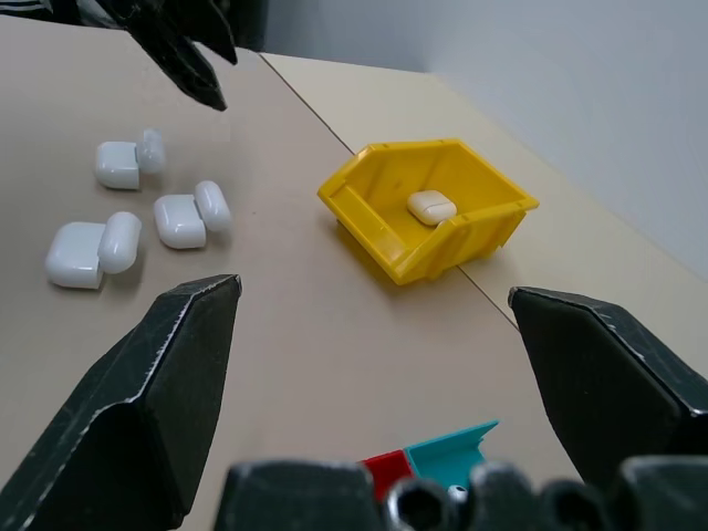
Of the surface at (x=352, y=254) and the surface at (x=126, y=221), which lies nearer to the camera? surface at (x=126, y=221)
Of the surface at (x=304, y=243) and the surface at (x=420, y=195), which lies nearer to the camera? surface at (x=304, y=243)
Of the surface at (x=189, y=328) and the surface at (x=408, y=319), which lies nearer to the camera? surface at (x=189, y=328)
